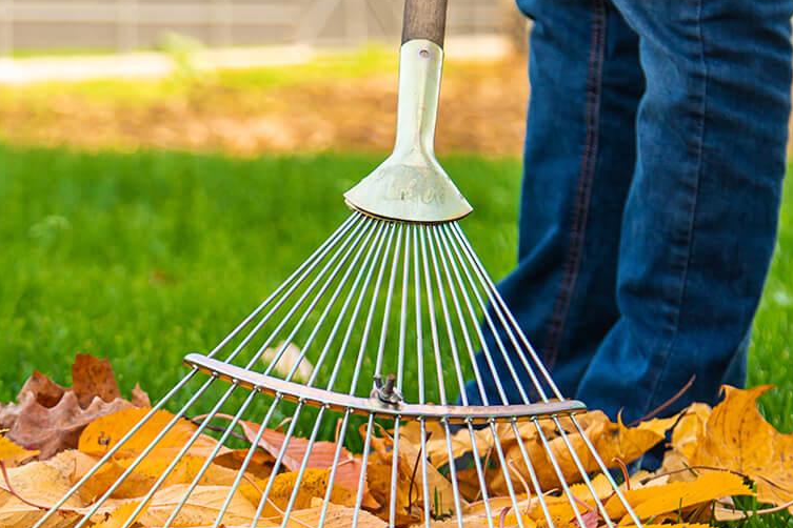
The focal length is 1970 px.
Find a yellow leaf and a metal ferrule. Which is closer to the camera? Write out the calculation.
Yellow leaf: pixel (789, 458), depth ≈ 129.4 cm
Metal ferrule: pixel (413, 150), depth ≈ 117.2 cm
Comparison: 117.2 < 129.4
Closer: metal ferrule
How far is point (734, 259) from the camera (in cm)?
135.9
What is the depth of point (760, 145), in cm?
135.2
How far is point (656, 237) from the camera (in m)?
1.355
